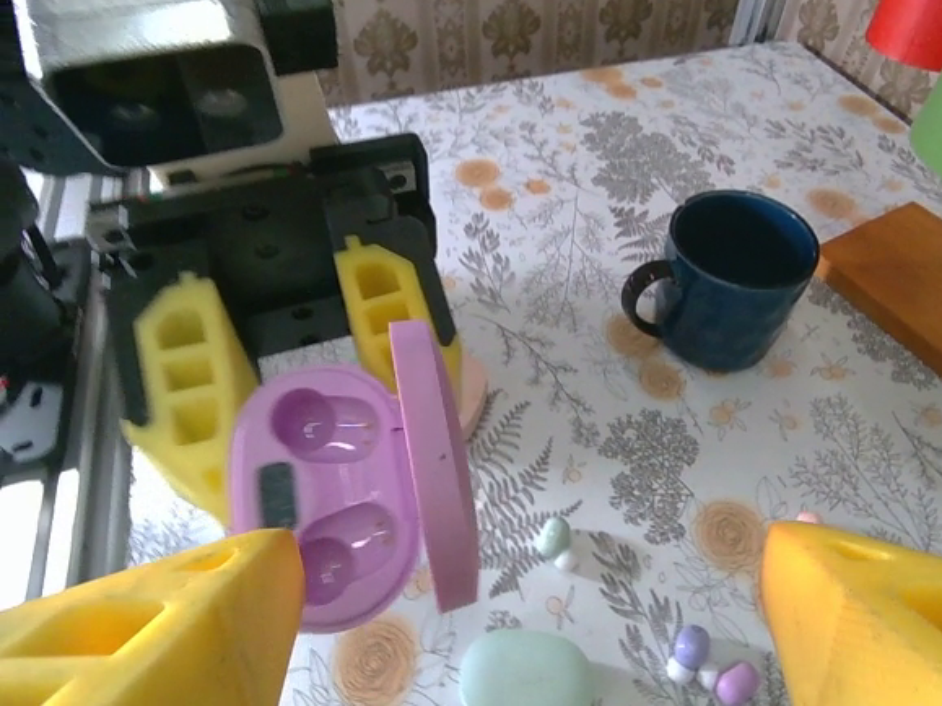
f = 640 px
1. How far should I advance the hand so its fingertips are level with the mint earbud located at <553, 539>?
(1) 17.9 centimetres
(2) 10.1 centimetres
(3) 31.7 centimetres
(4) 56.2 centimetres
1
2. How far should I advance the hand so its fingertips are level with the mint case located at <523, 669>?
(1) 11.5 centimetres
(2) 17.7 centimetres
1
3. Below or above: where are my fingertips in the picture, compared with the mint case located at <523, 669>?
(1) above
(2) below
1
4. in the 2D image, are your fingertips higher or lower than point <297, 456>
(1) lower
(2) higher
1
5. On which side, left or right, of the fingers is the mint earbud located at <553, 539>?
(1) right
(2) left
1
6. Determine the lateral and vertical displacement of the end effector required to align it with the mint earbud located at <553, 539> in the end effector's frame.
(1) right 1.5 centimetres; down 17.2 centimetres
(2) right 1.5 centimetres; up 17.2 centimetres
1
